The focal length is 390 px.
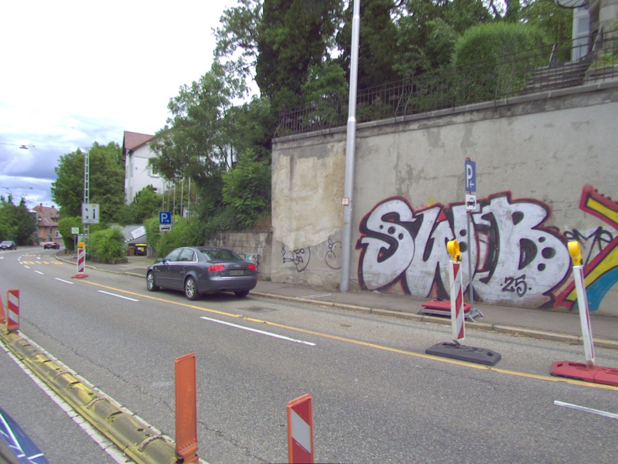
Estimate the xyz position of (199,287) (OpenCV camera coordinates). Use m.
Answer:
(-2.76, 1.36, 9.76)

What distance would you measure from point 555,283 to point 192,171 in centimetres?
1320

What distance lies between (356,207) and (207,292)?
457 cm

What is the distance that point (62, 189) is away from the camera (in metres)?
46.1

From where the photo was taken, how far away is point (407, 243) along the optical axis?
384 inches

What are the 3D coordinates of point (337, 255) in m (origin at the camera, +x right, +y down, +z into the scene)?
(0.84, 0.66, 11.34)

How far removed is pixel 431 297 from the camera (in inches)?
368

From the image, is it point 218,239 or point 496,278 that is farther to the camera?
point 218,239

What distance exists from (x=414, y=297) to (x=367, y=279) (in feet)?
4.84

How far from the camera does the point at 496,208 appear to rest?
8.40m

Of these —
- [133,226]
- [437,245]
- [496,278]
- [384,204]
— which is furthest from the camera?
[133,226]

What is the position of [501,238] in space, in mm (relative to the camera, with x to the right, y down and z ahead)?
(4147, 131, 8276)

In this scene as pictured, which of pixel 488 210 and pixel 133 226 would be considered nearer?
pixel 488 210

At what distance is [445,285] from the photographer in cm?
912

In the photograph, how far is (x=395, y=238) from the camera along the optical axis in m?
9.94

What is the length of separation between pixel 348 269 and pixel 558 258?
16.1ft

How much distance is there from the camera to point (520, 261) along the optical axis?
809 cm

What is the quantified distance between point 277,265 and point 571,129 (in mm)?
8845

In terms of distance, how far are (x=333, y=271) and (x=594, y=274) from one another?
6.25 metres

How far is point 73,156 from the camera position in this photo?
4693 centimetres

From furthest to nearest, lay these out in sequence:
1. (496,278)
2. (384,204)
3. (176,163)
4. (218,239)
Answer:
(176,163)
(218,239)
(384,204)
(496,278)

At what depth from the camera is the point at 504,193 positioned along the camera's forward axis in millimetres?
8273
